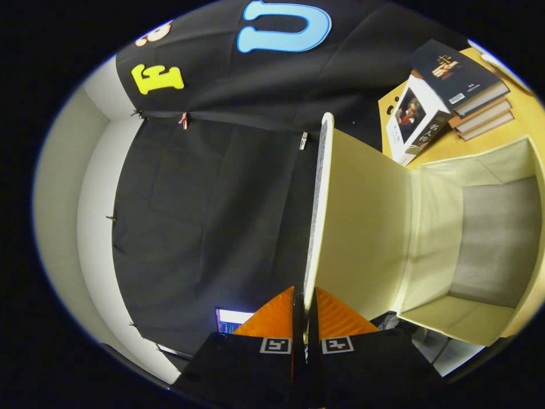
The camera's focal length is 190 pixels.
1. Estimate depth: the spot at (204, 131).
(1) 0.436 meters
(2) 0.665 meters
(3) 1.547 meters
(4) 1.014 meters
(4)
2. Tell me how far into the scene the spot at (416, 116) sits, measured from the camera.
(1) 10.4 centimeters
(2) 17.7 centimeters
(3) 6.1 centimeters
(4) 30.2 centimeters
(4)
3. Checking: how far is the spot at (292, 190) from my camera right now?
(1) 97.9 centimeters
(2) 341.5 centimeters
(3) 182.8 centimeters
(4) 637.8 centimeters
(1)
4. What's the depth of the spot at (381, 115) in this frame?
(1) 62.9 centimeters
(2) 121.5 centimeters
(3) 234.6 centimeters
(1)
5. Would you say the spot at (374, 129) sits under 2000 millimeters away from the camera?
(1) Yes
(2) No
(1)
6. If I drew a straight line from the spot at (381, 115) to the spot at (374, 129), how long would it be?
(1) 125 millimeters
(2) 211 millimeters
(2)
